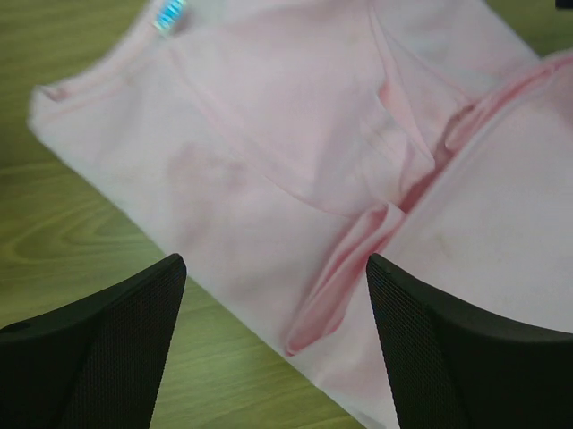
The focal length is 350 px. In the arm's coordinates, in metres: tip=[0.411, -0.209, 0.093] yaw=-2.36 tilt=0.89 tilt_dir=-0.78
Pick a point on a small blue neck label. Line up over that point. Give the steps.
Small blue neck label: at (172, 13)
Spot straight below the gripper: (279, 249)
Error right in the picture ≈ -0.072 m
Error up in the picture ≈ 0.157 m
Picture right, in the arm's axes = (cos(yaw), sin(yaw)) = (cos(-2.36), sin(-2.36)) = (-0.710, -0.704)
Picture up, in the arm's axes = (-sin(yaw), cos(yaw)) = (0.704, -0.710)
Move = error right × picture right + error up × picture up = -0.072 × (-0.710, -0.704) + 0.157 × (0.704, -0.710) = (0.162, -0.061) m
Goal = tip + move = (0.411, -0.209) + (0.162, -0.061) = (0.573, -0.270) m
Length of the move = √(0.162² + (-0.061)²) = 0.173 m
Lined up to begin with (within 0.02 m)? 0.173 ≥ 0.02, so no
